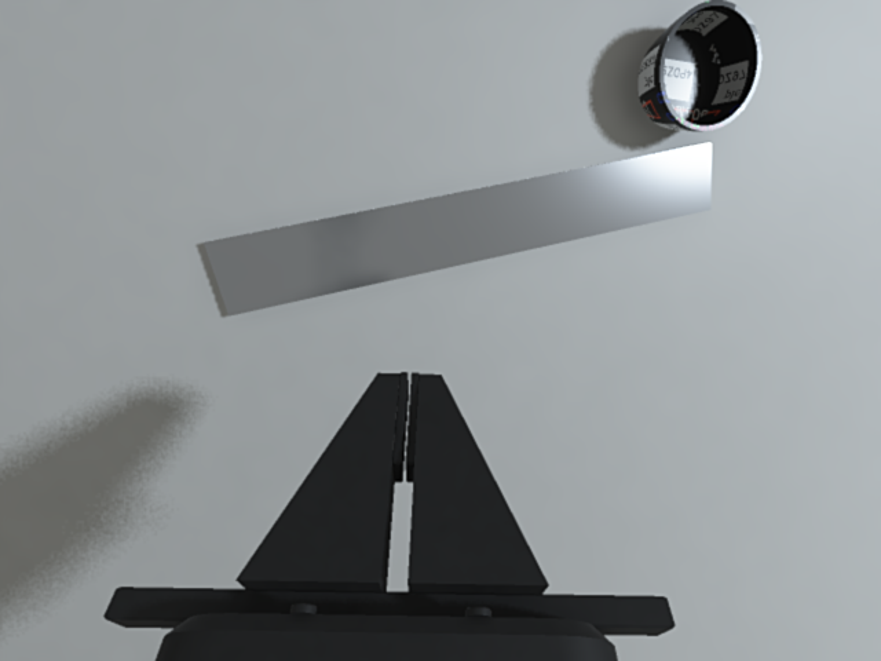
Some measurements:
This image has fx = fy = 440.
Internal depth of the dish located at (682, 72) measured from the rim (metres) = 0.018 meters
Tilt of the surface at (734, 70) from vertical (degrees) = 12°
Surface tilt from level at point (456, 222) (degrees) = 0°
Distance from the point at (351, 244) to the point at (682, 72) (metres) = 0.185 meters
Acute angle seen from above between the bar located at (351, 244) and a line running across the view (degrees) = 11°
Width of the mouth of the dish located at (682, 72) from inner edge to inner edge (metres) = 0.050 meters
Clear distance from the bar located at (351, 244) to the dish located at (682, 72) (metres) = 0.009 meters
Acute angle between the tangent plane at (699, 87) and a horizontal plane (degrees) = 0°
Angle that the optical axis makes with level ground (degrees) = 71°
